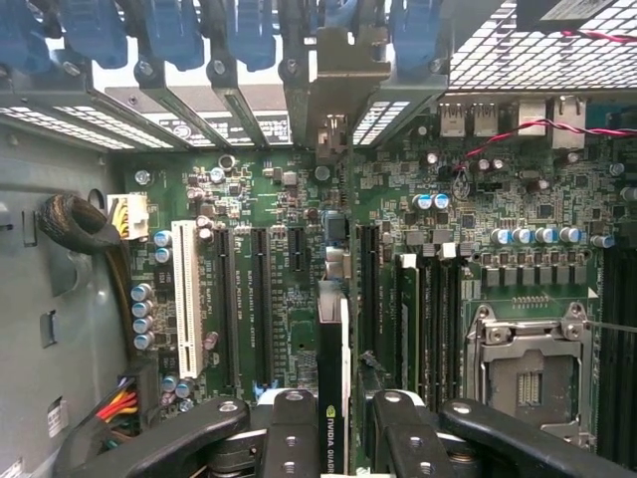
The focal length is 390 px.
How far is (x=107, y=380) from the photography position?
0.21 metres

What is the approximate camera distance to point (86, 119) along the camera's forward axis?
0.461 feet

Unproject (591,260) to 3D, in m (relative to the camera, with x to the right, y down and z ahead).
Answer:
(0.161, 0.010, 0.228)

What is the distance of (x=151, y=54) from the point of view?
0.10 meters

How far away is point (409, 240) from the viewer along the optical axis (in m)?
0.22

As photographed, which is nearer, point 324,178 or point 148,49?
point 148,49

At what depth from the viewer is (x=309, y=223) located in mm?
222

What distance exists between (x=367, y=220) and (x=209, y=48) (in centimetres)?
13.7

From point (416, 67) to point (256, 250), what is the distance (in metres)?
0.14

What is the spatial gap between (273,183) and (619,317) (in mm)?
219

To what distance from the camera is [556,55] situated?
5.46 inches

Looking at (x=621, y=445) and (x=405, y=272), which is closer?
(x=405, y=272)

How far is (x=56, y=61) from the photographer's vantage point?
105mm

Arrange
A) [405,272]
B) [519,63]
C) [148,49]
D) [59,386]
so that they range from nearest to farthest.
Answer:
[148,49]
[519,63]
[59,386]
[405,272]

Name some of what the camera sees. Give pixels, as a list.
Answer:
- gpu [334,383]

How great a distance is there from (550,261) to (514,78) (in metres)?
0.11

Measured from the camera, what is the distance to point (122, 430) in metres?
0.20

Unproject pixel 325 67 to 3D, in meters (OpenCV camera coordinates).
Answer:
(0.002, -0.047, 0.104)
